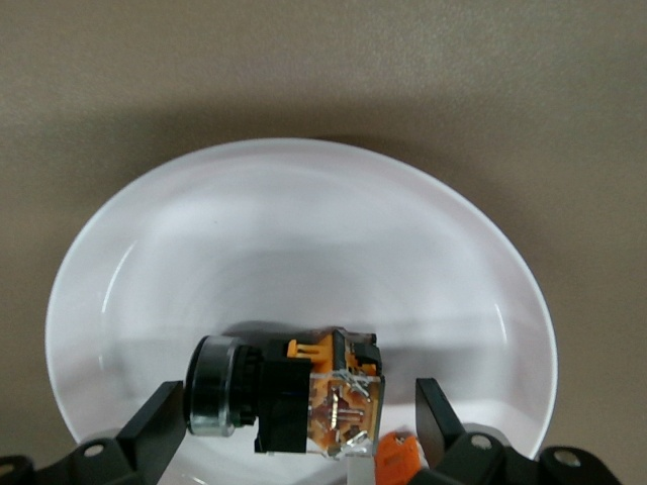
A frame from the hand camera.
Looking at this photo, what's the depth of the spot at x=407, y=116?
126 mm
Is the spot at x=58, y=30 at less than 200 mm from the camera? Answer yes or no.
Yes
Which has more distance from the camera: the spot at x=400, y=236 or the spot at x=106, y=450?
The spot at x=400, y=236
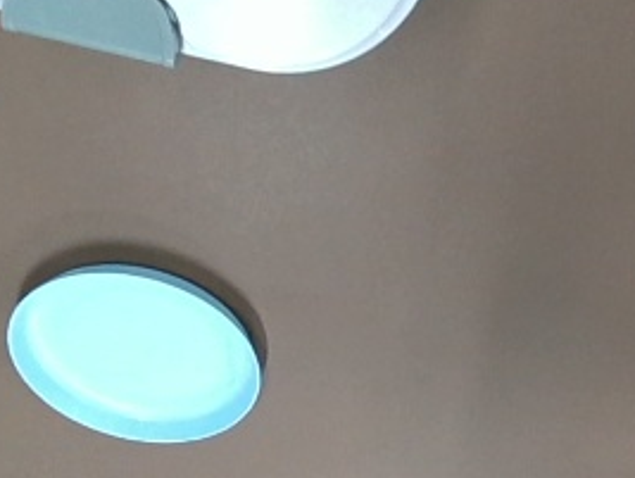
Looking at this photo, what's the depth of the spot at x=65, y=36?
373 mm
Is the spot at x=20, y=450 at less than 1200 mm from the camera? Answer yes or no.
Yes
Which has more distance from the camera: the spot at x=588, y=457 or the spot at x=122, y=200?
The spot at x=588, y=457
